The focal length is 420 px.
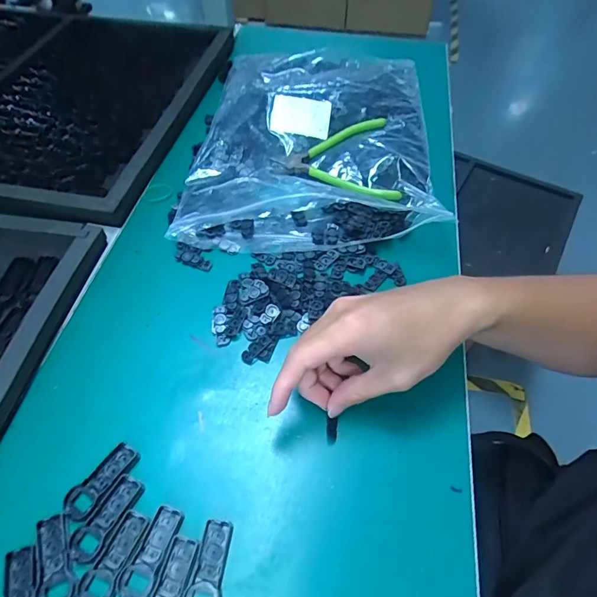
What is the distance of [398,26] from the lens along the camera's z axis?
1.925 m

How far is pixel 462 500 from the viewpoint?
0.296 meters

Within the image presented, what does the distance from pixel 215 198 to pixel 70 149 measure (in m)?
0.204

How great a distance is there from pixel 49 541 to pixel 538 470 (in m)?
0.434

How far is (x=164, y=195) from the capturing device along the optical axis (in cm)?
46.7

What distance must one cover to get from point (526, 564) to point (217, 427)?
278mm

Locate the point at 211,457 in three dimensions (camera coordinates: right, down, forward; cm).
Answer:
(-6.4, 11.8, 31.2)

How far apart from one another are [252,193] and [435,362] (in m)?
0.251

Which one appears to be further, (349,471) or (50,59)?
(50,59)

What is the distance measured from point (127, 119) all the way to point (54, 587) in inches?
19.08

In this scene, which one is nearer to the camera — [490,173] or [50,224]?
[50,224]

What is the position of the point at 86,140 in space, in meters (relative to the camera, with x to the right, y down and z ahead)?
(-0.253, -0.189, 0.503)

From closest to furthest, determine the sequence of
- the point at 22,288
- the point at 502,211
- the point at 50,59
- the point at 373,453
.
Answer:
the point at 373,453 → the point at 22,288 → the point at 50,59 → the point at 502,211

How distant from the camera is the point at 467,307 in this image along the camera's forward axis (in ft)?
0.961

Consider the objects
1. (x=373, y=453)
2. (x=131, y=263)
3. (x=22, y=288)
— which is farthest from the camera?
(x=131, y=263)

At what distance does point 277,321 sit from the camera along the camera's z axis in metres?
0.372

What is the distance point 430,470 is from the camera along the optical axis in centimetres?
30.8

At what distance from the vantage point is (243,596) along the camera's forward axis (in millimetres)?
262

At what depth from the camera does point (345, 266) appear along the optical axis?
0.414 m

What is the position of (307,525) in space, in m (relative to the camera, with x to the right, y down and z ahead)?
(0.006, 0.155, 0.287)

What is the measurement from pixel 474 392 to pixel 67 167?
40.27 inches

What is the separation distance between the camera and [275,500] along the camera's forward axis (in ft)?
0.969

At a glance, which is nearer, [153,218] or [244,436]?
[244,436]
